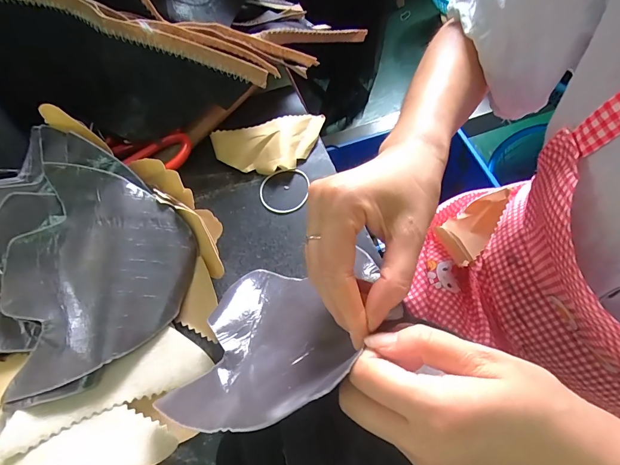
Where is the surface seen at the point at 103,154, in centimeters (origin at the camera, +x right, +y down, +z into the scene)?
(-19.1, -7.2, 33.3)

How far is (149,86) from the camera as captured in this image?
374mm

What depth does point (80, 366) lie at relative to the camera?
0.27 meters

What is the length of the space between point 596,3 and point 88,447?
1.456 ft

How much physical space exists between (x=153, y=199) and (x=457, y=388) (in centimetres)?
28.2

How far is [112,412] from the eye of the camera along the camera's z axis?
0.27 metres

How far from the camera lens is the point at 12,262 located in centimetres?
30.8

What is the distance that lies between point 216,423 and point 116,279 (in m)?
0.15

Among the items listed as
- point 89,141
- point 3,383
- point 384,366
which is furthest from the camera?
point 89,141

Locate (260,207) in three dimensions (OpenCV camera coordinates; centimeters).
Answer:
(-5.2, -2.6, 37.4)

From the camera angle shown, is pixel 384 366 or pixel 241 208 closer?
pixel 384 366

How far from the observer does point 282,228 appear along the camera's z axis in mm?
361

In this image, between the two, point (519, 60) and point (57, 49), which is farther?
point (57, 49)

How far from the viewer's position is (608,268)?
22.5cm

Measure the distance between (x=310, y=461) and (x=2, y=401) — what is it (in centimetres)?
24.5

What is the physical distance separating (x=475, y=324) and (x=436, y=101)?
0.23m

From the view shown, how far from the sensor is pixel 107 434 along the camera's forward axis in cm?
26.5

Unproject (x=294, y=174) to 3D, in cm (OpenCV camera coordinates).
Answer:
(-1.7, -6.3, 39.1)

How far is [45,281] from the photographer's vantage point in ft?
1.01

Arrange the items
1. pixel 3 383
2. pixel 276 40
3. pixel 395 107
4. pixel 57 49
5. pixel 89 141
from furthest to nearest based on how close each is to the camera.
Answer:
pixel 395 107, pixel 276 40, pixel 57 49, pixel 89 141, pixel 3 383

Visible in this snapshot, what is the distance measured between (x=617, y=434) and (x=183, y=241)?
31.5cm

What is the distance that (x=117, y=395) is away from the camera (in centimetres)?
27.7

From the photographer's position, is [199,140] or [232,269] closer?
[232,269]
